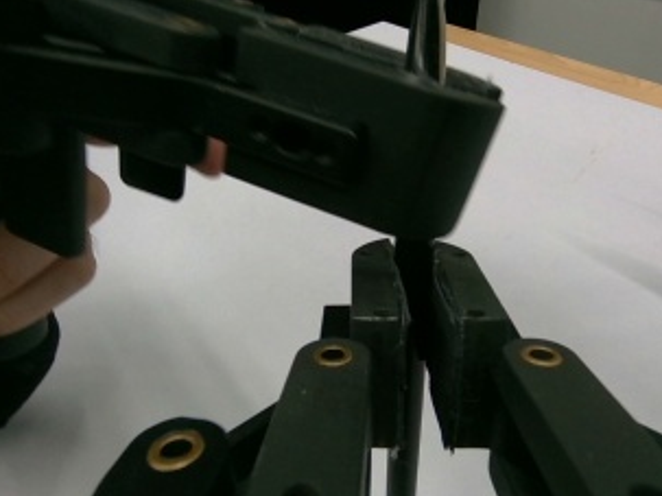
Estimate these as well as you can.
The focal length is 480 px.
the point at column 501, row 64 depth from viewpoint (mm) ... 469
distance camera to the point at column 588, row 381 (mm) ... 63
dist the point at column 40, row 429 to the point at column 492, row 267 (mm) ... 236
